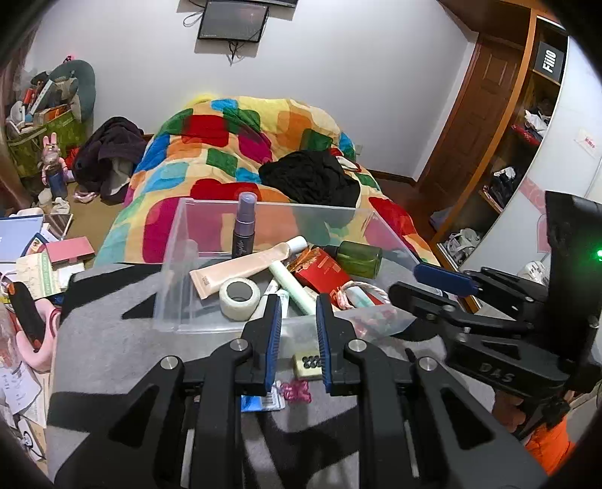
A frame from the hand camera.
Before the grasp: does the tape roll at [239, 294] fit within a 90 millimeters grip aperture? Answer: Yep
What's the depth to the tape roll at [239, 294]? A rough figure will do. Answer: Approx. 21 centimeters
